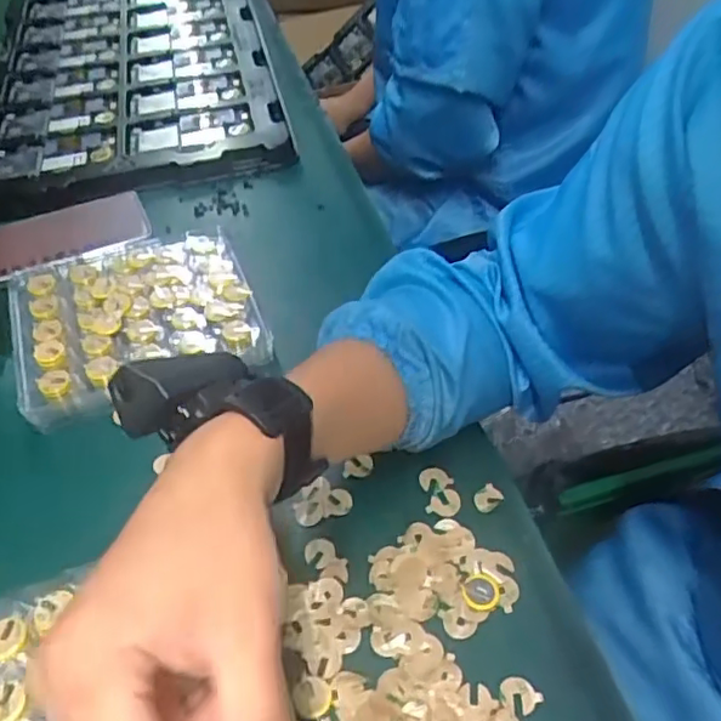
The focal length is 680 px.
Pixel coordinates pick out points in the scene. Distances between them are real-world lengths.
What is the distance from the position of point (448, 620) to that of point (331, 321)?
7.18 inches

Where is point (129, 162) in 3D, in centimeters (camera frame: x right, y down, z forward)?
(-22.6, -19.4, 66.8)

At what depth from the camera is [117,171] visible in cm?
66.2

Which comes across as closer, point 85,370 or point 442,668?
point 442,668

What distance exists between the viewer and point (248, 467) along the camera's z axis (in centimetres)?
28.7

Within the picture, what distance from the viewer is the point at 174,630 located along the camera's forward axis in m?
0.228

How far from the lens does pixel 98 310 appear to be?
499 mm

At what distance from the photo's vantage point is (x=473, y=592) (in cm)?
37.7

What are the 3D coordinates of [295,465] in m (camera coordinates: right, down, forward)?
(-0.030, 0.048, 0.313)

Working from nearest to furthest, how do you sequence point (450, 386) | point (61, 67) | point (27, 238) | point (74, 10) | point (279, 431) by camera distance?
point (279, 431) < point (450, 386) < point (27, 238) < point (61, 67) < point (74, 10)

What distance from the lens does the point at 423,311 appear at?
397mm

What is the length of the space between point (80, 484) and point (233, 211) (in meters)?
0.279

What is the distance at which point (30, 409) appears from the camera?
0.452m

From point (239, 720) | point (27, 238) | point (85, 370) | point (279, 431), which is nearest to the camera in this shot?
point (239, 720)

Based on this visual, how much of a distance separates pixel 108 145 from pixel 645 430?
0.602 m

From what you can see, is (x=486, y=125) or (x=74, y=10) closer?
(x=486, y=125)

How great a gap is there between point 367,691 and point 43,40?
2.902 ft

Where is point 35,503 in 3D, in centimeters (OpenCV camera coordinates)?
(-23.0, 10.1, 48.4)

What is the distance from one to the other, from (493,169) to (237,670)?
65.3 cm

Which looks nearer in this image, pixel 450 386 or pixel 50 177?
pixel 450 386

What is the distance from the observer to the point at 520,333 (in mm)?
411

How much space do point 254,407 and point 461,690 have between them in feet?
0.587

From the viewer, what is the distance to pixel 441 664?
35.3 centimetres
